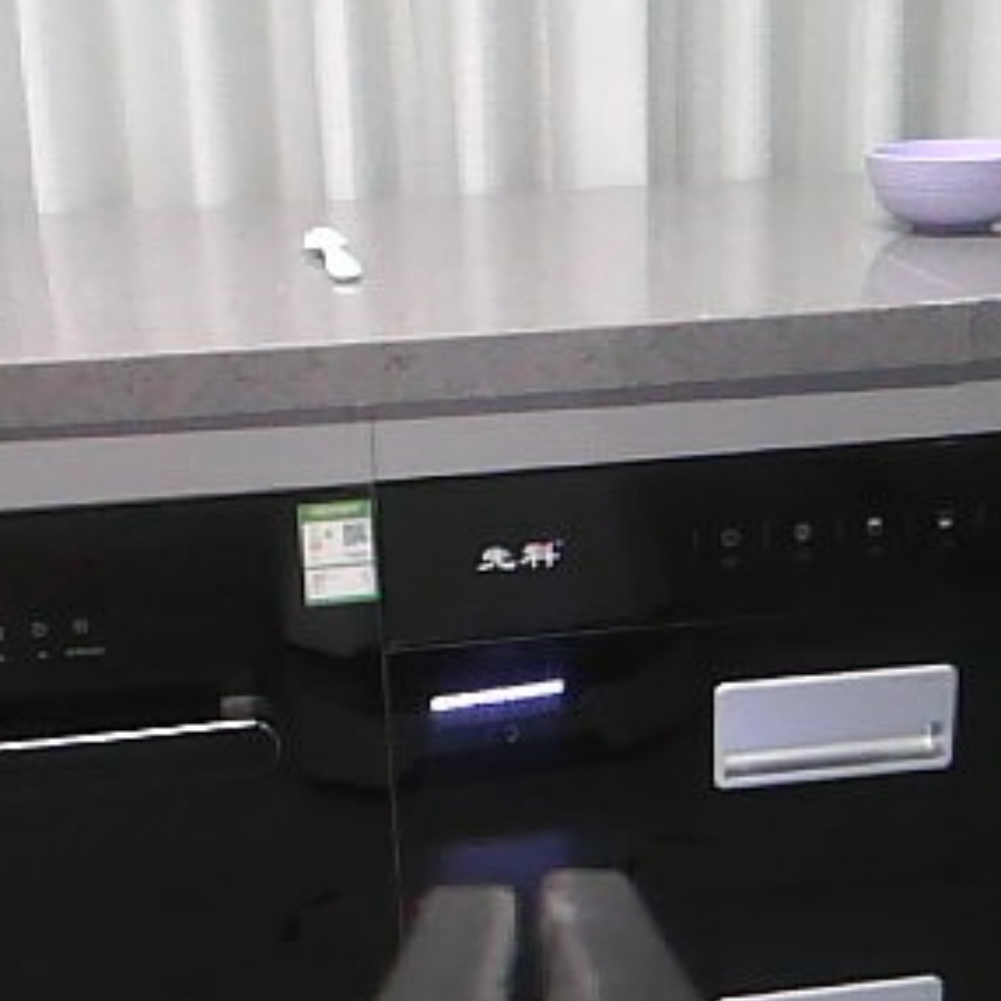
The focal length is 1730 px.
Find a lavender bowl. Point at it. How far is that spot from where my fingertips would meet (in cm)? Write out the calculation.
Where the fingertips would meet: pixel (516, 993), depth ~ 12.0 cm
Lavender bowl: pixel (929, 180), depth ~ 129.4 cm
Ahead = object depth - fingertip depth = 129.4 - 12.0 = 117.4 cm
Right of the fingertips ~ 31.0 cm
Down from the fingertips ~ -31.4 cm
Total distance = sqrt(ahead**2 + right**2 + down**2) = sqrt(117.4**2 + 31.0**2 + (-31.4)**2) = 125.4 cm
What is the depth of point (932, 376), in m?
1.08
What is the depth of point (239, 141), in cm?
164.1
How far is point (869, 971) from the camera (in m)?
1.22
